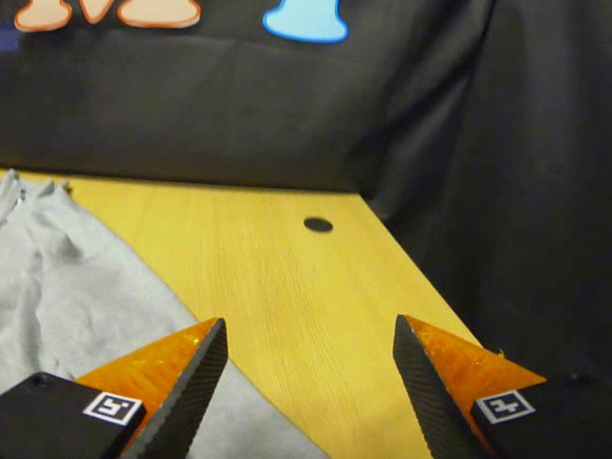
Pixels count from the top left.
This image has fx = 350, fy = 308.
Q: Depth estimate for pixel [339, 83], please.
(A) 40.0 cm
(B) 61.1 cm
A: B
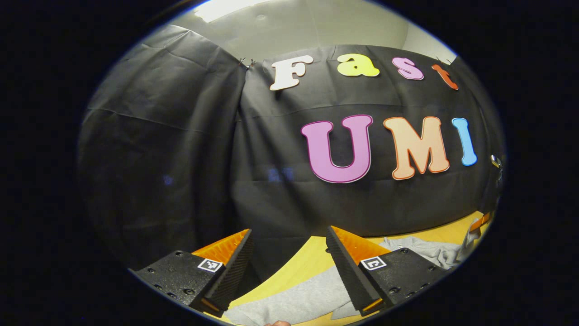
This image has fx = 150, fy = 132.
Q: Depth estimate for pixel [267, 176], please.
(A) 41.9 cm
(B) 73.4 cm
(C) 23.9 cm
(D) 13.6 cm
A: B
